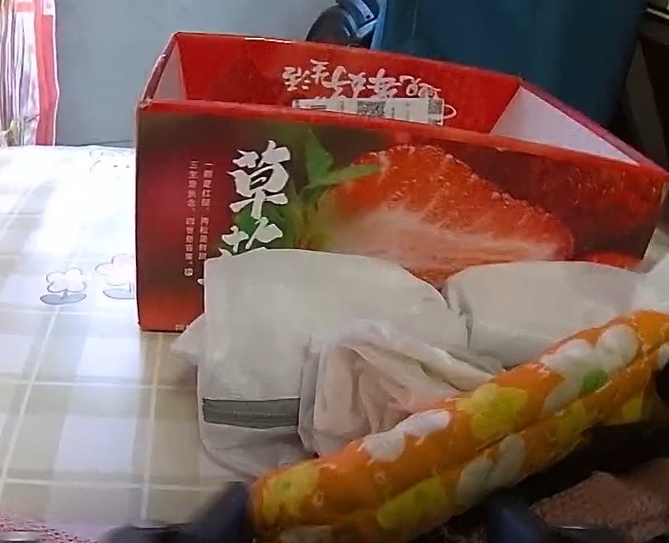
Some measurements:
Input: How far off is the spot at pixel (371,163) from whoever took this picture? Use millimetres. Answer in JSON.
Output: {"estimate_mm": 296}
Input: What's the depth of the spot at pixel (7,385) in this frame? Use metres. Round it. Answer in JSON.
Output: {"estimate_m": 0.27}
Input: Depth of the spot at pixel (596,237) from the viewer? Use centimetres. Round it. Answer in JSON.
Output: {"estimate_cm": 34}
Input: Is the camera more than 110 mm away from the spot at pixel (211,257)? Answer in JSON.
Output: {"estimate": true}
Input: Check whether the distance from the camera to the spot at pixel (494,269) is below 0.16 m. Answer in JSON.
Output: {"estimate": false}
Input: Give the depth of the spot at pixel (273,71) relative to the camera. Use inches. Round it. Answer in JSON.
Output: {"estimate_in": 19}
